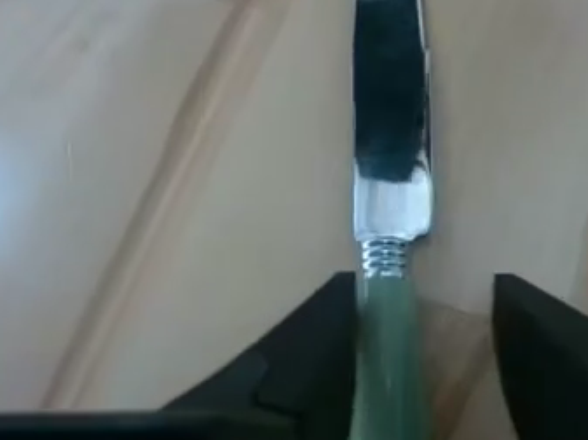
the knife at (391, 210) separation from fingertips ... 2.0 centimetres
